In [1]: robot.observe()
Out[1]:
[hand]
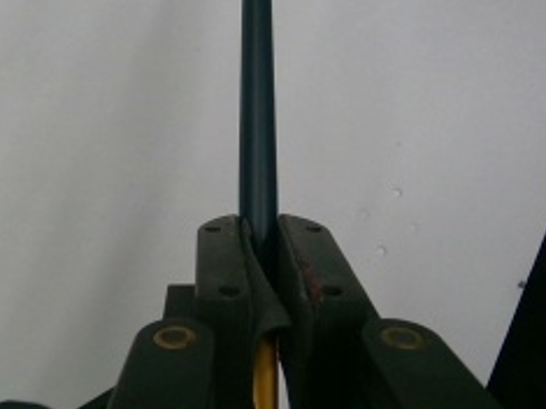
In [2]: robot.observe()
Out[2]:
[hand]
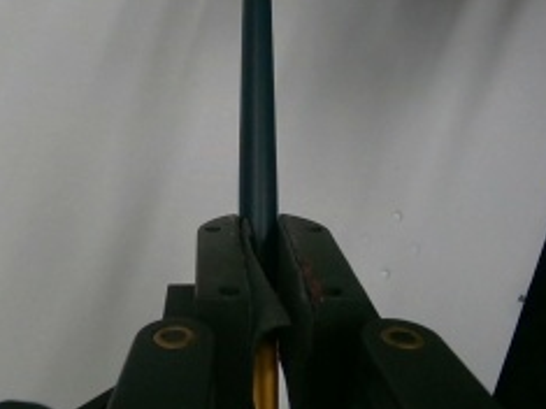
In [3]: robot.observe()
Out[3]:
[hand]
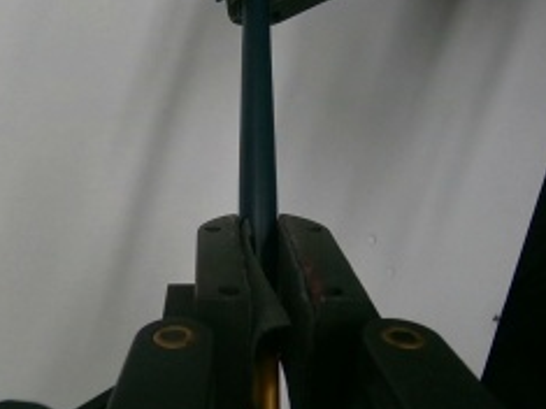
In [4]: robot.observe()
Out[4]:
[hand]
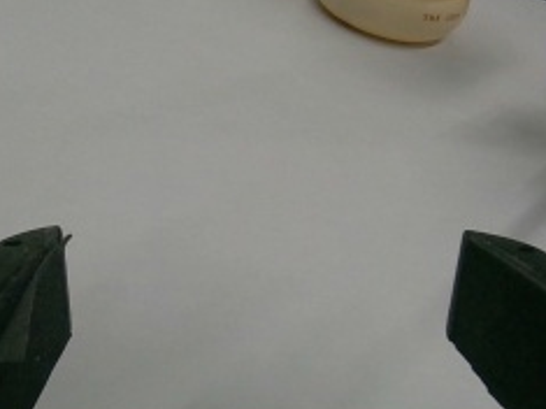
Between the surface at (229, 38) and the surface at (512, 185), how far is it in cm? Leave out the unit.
16.7
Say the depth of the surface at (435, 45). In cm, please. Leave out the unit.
35.8
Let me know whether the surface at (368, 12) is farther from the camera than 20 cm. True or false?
True
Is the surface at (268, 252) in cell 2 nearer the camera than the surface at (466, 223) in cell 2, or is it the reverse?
surface at (268, 252) in cell 2
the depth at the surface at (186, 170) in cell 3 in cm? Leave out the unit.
18.9
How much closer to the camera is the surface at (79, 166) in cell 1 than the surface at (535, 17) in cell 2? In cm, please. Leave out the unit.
3.0
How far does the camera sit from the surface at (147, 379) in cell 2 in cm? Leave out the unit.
6.2
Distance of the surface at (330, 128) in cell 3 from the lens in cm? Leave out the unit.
19.9
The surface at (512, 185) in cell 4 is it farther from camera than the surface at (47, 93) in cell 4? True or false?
True
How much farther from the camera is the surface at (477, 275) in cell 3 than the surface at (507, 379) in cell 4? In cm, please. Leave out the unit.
11.9
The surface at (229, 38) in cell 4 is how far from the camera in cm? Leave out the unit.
29.2
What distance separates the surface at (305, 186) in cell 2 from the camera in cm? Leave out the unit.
19.7
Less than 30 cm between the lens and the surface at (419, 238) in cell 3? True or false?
True
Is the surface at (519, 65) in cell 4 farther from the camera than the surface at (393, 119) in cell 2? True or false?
True
